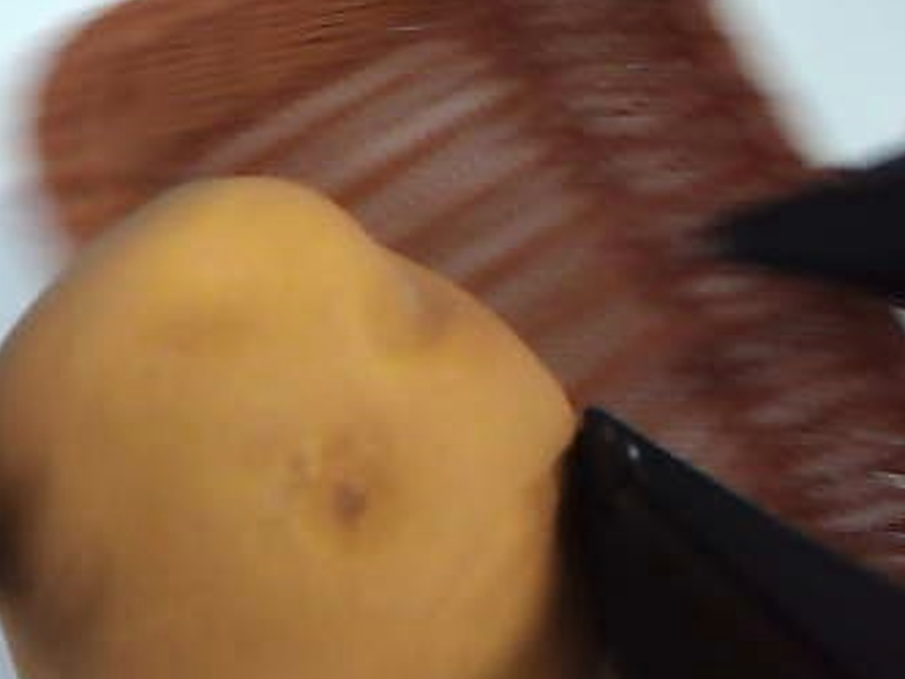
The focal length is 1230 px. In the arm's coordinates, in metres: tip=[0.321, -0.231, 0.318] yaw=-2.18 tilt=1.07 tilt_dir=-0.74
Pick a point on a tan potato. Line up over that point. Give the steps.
Tan potato: pixel (295, 560)
Where the gripper would land: (275, 456)
Error right in the picture ~ -0.002 m
Error up in the picture ~ -0.020 m
Picture right, in the arm's axes = (cos(yaw), sin(yaw)) = (cos(-2.18), sin(-2.18)) = (-0.572, -0.820)
Picture up, in the arm's axes = (-sin(yaw), cos(yaw)) = (0.820, -0.572)
Move = error right * picture right + error up * picture up = -0.002 * (-0.572, -0.820) + (-0.020) * (0.820, -0.572) = (-0.015, 0.013) m
Target = tip + move = (0.321, -0.231) + (-0.015, 0.013) = (0.306, -0.218) m
Distance to move = sqrt((-0.015)**2 + 0.013**2) = 0.01985 m
Lined up before the move (within 0.02 m)? 0.01985 < 0.02, so yes
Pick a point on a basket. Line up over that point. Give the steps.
Basket: pixel (557, 235)
Where the gripper would land: (275, 456)
Error right in the picture ~ 0.141 m
Error up in the picture ~ 0.201 m
Picture right, in the arm's axes = (cos(yaw), sin(yaw)) = (cos(-2.18), sin(-2.18)) = (-0.572, -0.820)
Picture up, in the arm's axes = (-sin(yaw), cos(yaw)) = (0.820, -0.572)
Move = error right * picture right + error up * picture up = 0.141 * (-0.572, -0.820) + 0.201 * (0.820, -0.572) = (0.084, -0.231) m
Target = tip + move = (0.321, -0.231) + (0.084, -0.231) = (0.405, -0.462) m
Distance to move = sqrt(0.084**2 + (-0.231)**2) = 0.246 m
Lined up before the move (within 0.02 m)? 0.246 >= 0.02, so no
